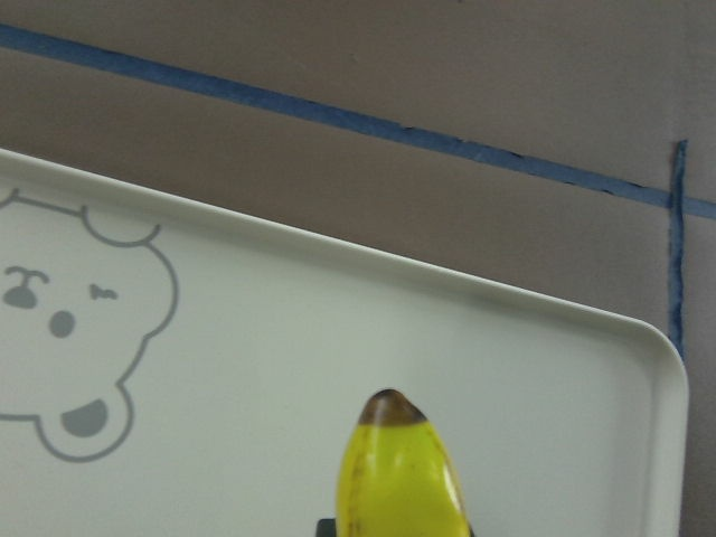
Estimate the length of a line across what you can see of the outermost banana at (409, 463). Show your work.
Physical size: about 2.9 cm
Edge pixels: (342, 463), (451, 463)
Size in pixels = 451 - 342 = 109 px
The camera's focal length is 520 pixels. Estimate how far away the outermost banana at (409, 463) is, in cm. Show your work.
Depth = focal length * physical size / size in pixels = 520 * 2.9 / 109 = 13.8 cm
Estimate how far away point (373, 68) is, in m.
0.251
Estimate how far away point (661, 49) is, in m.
0.294
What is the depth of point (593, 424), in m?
0.249
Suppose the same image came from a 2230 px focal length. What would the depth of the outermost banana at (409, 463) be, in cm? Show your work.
Depth = focal length * physical size / size in pixels = 2230 * 2.9 / 109 = 59.3 cm
